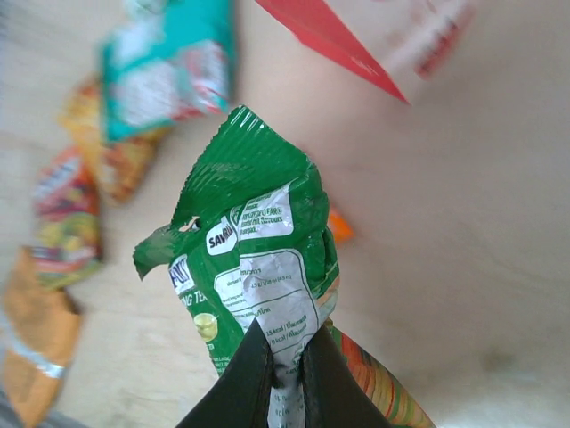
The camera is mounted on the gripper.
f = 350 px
<question>Does the gap between the lens and pixel x=489, y=286 exceed 0.4 meters? Return JSON.</question>
<answer>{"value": false}</answer>
<question>If I'm looking through this camera, how far away is the yellow-orange bag at x=107, y=152? Report lengths in metres. Return JSON.</question>
<answer>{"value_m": 0.369}</answer>
<question>Can you estimate how far the yellow-orange bag at x=107, y=152 is from pixel x=510, y=48? Report lengths in metres. Return JSON.</question>
<answer>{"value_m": 0.358}</answer>
<question>Report the depth value at pixel x=468, y=103. Report lengths in metres. Return JSON.</question>
<answer>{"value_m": 0.194}</answer>
<question>Which has the larger distance to the camera, pixel x=510, y=48 or pixel x=15, y=73? Return JSON.</question>
<answer>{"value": "pixel x=15, y=73"}</answer>
<question>What's the depth to pixel x=34, y=185? Report lengths in metres. Return JSON.</question>
<answer>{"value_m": 0.524}</answer>
<question>how far away is pixel x=443, y=78 from pixel x=489, y=286
Report lengths in metres. Return JSON.</question>
<answer>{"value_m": 0.119}</answer>
<question>Find the distance between pixel x=342, y=71 and the camera. Report lengths in metres. Return JSON.</question>
<answer>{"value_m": 0.241}</answer>
